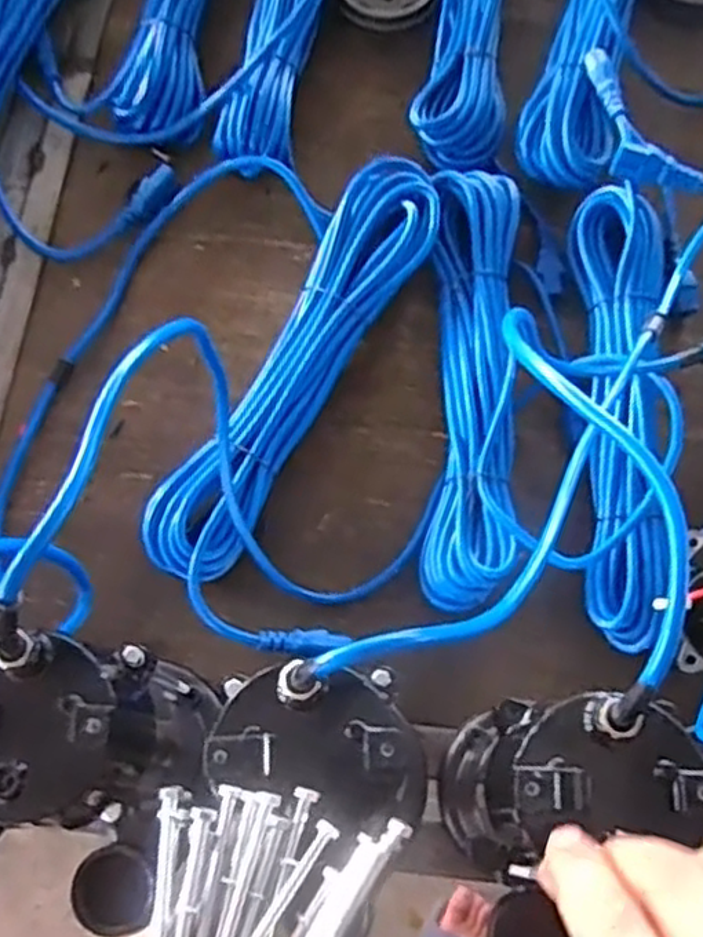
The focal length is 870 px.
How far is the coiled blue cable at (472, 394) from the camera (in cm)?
64.1
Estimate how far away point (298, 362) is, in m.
0.620
